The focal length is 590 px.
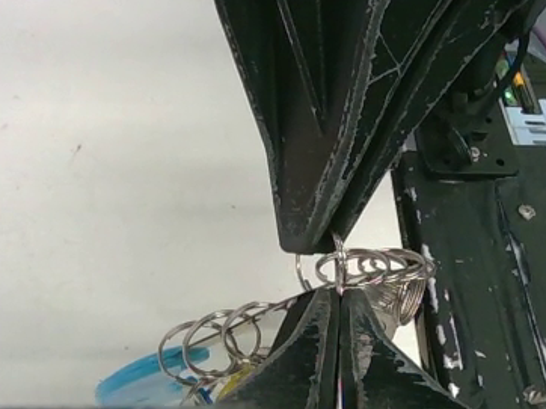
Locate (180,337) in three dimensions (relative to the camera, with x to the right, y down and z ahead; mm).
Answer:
(-49, 72, 325)

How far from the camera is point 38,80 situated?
1.406 ft

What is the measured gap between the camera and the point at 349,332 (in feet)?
0.35

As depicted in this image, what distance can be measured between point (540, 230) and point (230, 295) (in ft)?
0.68

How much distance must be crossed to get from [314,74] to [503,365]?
0.25 m

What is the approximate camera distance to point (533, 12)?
34.9 cm

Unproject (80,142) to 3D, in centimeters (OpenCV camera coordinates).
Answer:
(-12.3, -4.0, 39.9)

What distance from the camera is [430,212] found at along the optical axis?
38.1cm

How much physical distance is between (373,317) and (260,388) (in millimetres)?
40

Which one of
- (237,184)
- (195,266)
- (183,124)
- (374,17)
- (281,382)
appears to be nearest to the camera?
(281,382)

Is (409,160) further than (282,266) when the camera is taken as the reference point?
Yes

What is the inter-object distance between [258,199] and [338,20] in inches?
9.90

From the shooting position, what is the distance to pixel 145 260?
0.35m

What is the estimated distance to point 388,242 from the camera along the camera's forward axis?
1.210 feet

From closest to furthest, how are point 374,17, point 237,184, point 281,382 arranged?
1. point 281,382
2. point 374,17
3. point 237,184

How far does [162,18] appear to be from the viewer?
0.47 m

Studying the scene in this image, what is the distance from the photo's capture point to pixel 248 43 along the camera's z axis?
155 millimetres

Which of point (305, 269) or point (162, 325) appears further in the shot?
point (305, 269)

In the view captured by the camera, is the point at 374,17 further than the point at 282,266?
No

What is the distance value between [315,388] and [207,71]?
0.38 meters

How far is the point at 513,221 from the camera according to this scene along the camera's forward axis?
37.6 cm

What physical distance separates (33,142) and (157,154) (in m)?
0.08

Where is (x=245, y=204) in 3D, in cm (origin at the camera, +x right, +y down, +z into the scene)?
(-1.7, 0.0, 37.8)
